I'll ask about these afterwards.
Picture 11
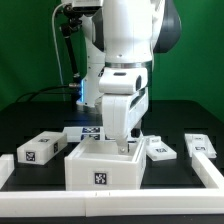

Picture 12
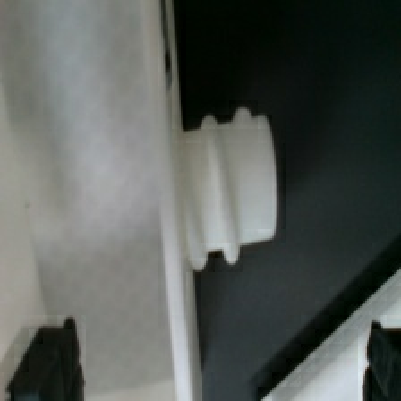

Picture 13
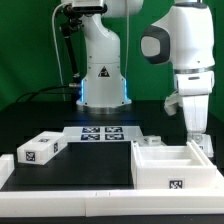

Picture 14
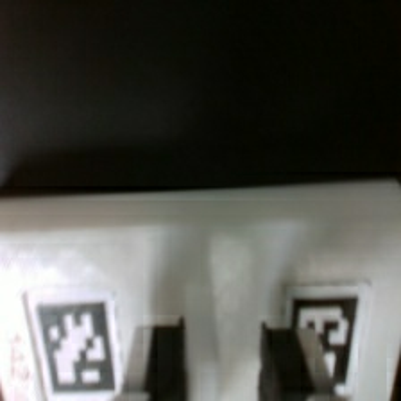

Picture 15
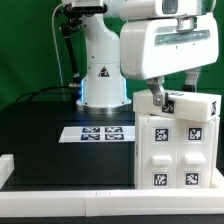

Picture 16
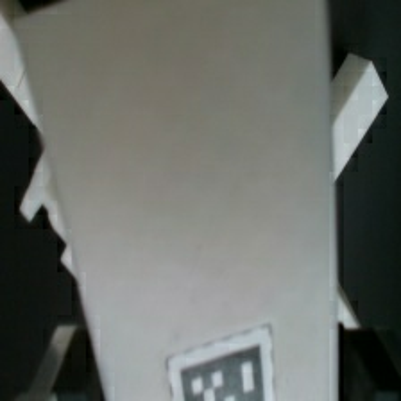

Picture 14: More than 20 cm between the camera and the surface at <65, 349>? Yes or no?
no

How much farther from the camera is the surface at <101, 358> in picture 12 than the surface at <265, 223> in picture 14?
4.7 cm

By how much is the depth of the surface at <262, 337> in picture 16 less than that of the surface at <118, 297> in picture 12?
6.2 cm

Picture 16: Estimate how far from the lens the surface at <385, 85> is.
22.5 cm

